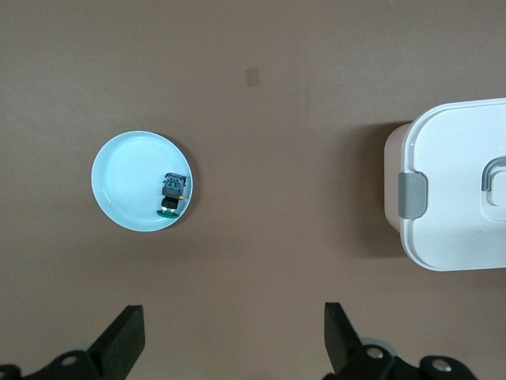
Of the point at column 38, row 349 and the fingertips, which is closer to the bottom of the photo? The point at column 38, row 349 is nearer the bottom of the photo than the fingertips.
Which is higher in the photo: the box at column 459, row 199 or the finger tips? In the photo, the box at column 459, row 199 appears higher than the finger tips.
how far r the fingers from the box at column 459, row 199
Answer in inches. I'd put it at 15.4 inches.
